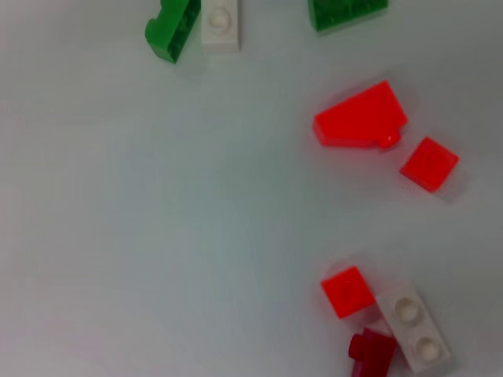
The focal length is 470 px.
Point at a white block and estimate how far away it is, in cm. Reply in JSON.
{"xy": [413, 325], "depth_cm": 18.3}
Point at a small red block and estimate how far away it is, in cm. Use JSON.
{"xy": [347, 291], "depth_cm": 18.7}
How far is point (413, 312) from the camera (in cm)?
18.4
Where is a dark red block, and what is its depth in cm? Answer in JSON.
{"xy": [371, 354], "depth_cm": 17.8}
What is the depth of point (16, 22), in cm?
21.9
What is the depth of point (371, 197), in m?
0.20
